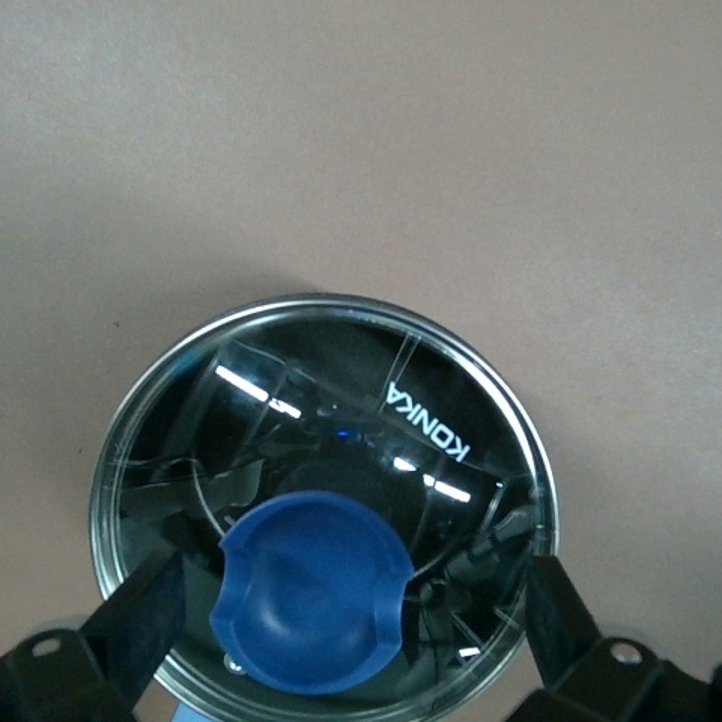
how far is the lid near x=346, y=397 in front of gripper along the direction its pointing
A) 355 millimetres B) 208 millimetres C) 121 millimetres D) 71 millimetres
D
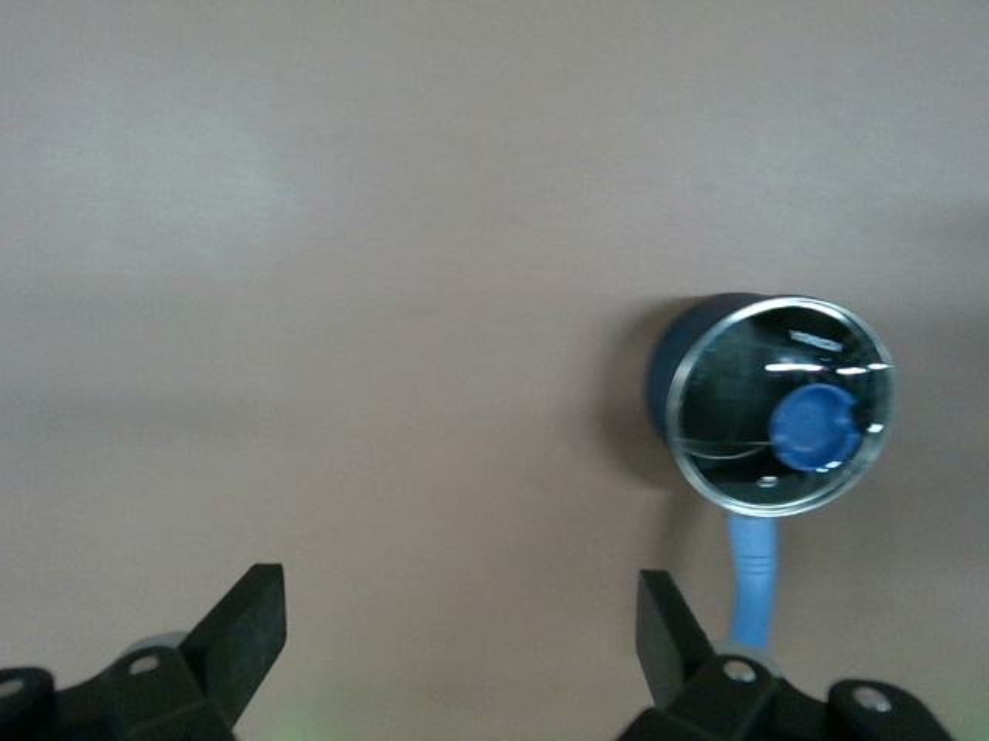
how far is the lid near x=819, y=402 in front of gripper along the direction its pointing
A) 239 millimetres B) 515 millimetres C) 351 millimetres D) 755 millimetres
A
